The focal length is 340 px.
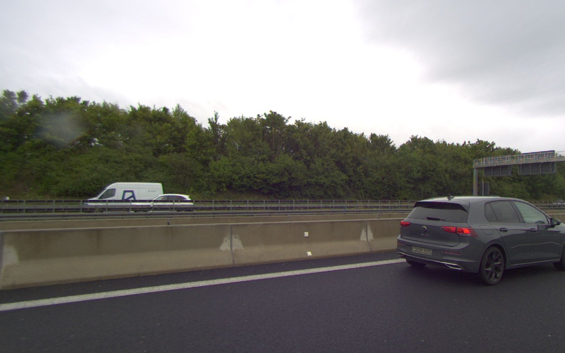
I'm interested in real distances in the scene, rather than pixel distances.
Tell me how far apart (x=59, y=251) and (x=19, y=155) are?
39.9 m

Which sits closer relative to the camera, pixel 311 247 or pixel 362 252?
pixel 362 252

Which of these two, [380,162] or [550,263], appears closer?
[550,263]

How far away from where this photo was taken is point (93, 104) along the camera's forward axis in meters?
47.5

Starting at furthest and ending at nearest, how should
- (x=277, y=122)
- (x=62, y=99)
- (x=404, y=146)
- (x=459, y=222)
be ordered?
(x=404, y=146) > (x=277, y=122) > (x=62, y=99) > (x=459, y=222)

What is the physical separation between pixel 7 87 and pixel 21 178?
9.82 meters

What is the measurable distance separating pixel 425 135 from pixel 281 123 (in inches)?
1288

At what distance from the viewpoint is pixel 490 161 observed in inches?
2327

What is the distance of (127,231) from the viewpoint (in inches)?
237

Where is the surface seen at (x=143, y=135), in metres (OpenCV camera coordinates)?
(-17.95, -5.07, 45.57)

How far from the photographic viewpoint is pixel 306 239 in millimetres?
7660

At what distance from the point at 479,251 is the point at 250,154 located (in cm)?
4277

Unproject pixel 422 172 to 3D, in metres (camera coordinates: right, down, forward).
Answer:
(25.81, -0.80, 61.58)

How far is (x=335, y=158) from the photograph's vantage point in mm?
56265

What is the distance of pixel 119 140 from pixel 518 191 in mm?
81303

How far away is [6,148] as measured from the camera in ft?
129

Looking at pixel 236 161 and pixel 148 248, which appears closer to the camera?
pixel 148 248

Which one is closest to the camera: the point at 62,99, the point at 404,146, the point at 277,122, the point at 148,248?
the point at 148,248

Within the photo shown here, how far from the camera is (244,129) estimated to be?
47791 mm

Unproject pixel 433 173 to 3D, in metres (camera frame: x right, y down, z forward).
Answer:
(27.95, -0.56, 61.27)

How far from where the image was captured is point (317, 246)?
7630mm

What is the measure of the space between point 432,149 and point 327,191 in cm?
2717

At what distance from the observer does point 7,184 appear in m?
36.1
